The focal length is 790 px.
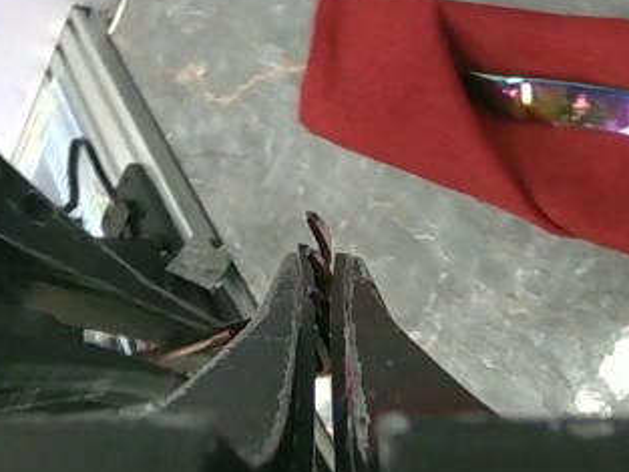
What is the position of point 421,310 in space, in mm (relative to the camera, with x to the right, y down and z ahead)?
(54, 37, 399)

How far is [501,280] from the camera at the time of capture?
14.23 inches

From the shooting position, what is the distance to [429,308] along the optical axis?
1.293 ft

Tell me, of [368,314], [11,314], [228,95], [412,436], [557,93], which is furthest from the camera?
[228,95]

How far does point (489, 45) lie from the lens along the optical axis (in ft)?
1.129

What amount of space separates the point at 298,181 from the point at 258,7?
12.9 centimetres

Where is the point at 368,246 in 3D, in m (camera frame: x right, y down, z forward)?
(0.030, 0.005, 0.428)

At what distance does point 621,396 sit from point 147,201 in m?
0.384

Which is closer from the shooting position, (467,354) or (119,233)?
(467,354)

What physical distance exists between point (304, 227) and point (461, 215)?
11.8 cm

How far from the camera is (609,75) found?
0.988ft

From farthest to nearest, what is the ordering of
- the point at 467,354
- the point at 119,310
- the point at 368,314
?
the point at 467,354, the point at 119,310, the point at 368,314

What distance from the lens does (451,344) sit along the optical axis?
384mm

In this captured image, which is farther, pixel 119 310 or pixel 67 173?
pixel 67 173

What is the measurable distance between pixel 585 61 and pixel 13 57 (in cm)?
60.5

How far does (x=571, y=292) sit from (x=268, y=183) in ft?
0.727

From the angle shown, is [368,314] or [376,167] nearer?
[368,314]

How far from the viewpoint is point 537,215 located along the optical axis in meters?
0.322

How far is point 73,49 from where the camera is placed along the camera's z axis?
73.1 cm

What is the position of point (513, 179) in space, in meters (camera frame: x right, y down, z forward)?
(0.084, -0.024, 0.327)

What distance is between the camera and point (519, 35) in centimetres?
33.1

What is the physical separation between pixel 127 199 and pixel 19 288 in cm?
40.7

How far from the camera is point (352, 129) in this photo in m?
0.404
